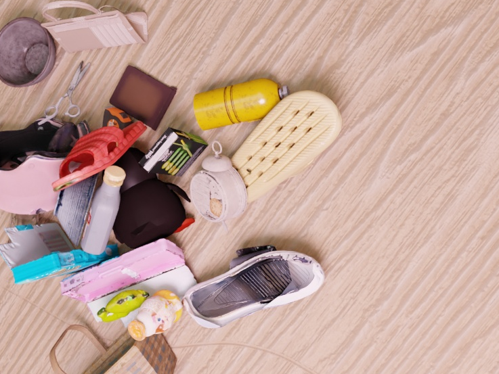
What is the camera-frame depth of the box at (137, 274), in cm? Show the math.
Edges: (62, 295), (181, 249)
Physical span across the line of sight: about 23.5 cm
Span in pixels = sqrt((181 - 62)^2 + (295 - 249)^2) = 128 px
Focal length: about 620 px
Depth = focal length * physical span / span in pixels = 620 * 23.5 / 128 = 113.8 cm
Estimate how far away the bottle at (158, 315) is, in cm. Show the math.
Edges: (132, 337), (176, 295)
Physical span across the line of sight: about 10.6 cm
Span in pixels = sqrt((176 - 132)^2 + (337 - 295)^2) = 61 px
Depth = focal length * physical span / span in pixels = 620 * 10.6 / 61 = 107.7 cm
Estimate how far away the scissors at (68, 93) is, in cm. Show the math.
Edges: (87, 63), (41, 125)
Physical span across the line of sight: about 15.4 cm
Span in pixels = sqrt((87 - 41)^2 + (125 - 63)^2) = 77 px
Depth = focal length * physical span / span in pixels = 620 * 15.4 / 77 = 124.0 cm
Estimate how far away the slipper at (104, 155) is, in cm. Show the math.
Edges: (59, 174), (147, 126)
Physical span across the line of sight: about 17.4 cm
Span in pixels = sqrt((147 - 59)^2 + (174 - 126)^2) = 100 px
Depth = focal length * physical span / span in pixels = 620 * 17.4 / 100 = 107.9 cm
